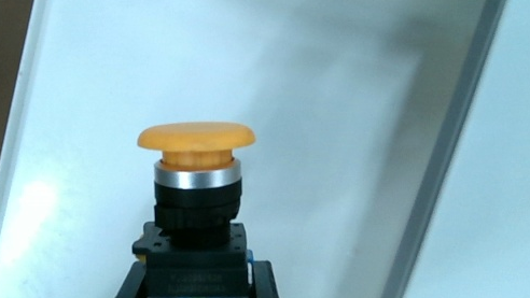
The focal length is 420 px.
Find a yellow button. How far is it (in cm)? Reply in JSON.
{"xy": [191, 145], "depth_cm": 13.7}
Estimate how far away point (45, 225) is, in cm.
26.1
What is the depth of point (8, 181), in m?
0.253
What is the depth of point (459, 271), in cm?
16.8
